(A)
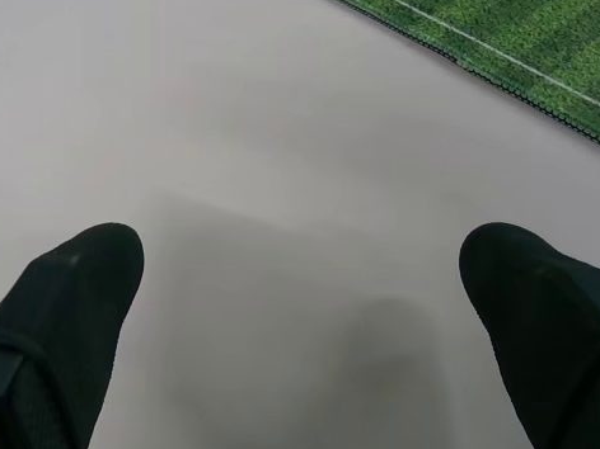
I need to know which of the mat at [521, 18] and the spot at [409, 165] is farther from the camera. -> The mat at [521, 18].
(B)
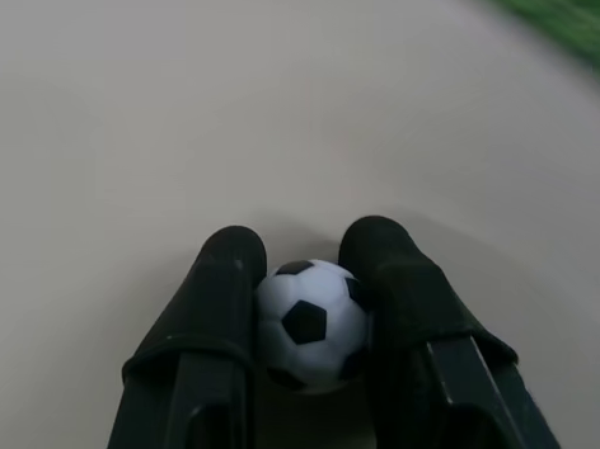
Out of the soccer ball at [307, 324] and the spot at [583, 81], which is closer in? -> The soccer ball at [307, 324].
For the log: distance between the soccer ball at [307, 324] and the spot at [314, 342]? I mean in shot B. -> 0.3 cm.
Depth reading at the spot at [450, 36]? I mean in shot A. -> 18.9 cm.
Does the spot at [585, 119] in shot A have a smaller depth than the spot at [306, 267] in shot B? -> Nope.
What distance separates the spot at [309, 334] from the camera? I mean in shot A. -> 11.3 cm.
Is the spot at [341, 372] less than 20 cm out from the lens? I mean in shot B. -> Yep.
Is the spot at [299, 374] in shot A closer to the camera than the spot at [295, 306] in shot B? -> Nope.
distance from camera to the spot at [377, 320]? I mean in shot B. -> 7.3 cm.
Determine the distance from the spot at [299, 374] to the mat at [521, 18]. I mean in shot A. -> 16.7 cm.
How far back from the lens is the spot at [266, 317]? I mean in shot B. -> 7.7 cm.
